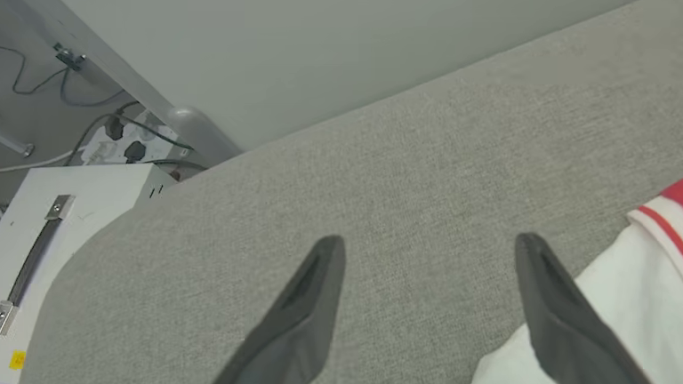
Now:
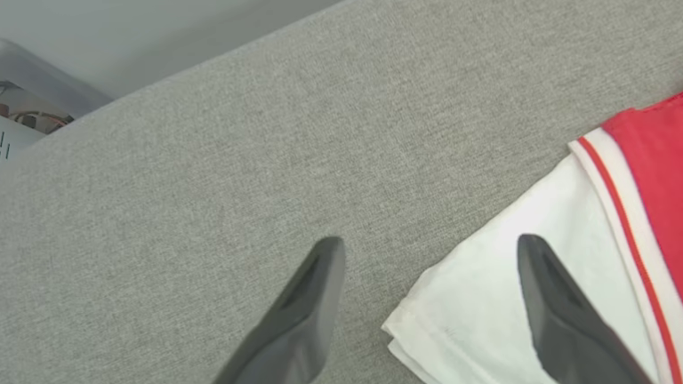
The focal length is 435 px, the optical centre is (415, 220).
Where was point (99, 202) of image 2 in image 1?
[262, 198]
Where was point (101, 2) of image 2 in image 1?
[276, 85]
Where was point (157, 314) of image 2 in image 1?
hidden
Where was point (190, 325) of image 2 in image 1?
hidden
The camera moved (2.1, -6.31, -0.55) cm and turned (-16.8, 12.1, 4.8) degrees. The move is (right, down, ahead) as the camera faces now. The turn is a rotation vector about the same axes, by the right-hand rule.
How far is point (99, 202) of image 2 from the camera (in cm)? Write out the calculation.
In image 1: (262, 198)
Lens distortion: small
With the camera's turn undone = (262, 198) rotated by (16.8, -12.1, -4.8) degrees = (127, 74)
Parallax in y = 74 - 202 = -128 px
Pixels from centre = 74 - 220 = -146 px
Depth = (focal length · move down - pixels from centre · move ahead) / parallax = (435 · (-6.31) - (-146) · (-0.55)) / (-128) = (-2744.85 - 80.3) / (-128) = -2825.15 / (-128) = 22.1 cm
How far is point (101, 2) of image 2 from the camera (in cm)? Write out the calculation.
In image 1: (276, 85)
Lens distortion: too large to triangulate
Depth by eye ≈ 38.8 cm
